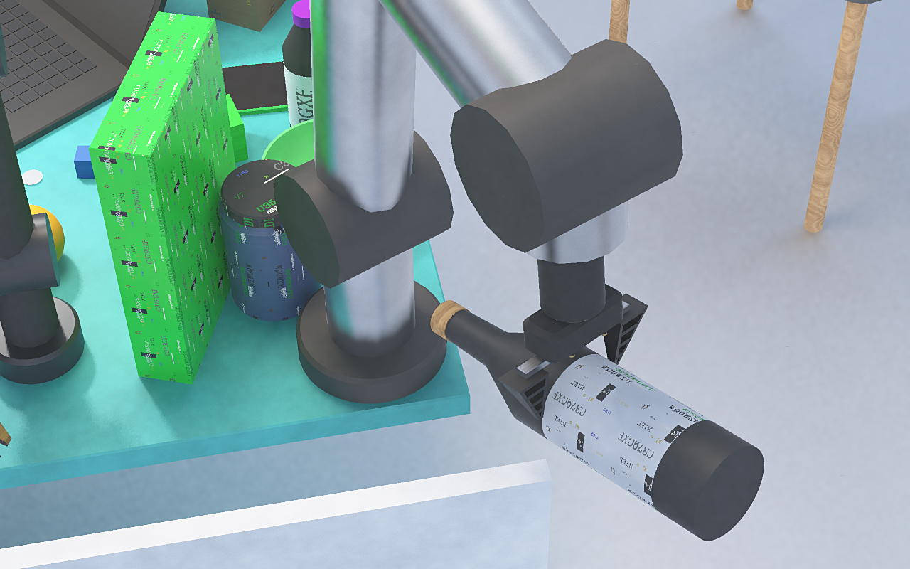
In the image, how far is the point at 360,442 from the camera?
239.6 cm

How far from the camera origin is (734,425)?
7.903 ft

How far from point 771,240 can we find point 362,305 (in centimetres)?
121.3

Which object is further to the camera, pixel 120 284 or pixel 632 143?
pixel 120 284

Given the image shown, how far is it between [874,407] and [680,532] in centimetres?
35.1

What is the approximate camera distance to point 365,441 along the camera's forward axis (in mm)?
2396

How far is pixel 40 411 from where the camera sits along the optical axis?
1632 mm

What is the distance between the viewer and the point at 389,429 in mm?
2410

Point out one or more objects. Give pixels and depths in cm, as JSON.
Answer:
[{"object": "jar", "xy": [261, 245], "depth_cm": 162.1}, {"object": "bottle", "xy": [623, 429], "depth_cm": 126.6}]

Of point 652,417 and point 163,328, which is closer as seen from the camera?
point 652,417

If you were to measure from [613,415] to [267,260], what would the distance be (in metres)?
0.477

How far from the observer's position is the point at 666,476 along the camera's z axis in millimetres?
1238

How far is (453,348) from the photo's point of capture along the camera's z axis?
1.679 metres

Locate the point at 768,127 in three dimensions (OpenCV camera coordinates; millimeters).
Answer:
(502, -251, 2818)

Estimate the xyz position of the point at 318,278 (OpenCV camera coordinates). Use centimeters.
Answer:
(-12.0, -0.5, 154.4)

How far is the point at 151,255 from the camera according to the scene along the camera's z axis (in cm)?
152.8

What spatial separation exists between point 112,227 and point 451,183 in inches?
49.82

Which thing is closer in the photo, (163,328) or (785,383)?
(163,328)
